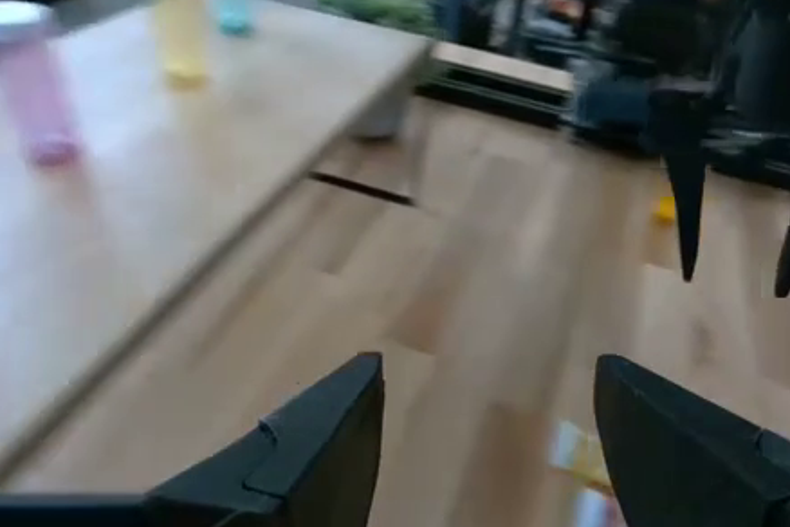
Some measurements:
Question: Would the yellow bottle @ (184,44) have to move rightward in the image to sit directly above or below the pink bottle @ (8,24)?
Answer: no

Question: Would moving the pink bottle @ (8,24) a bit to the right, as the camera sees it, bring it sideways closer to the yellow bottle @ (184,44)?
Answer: yes

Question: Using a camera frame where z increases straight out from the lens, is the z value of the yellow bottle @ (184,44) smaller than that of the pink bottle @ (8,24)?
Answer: no

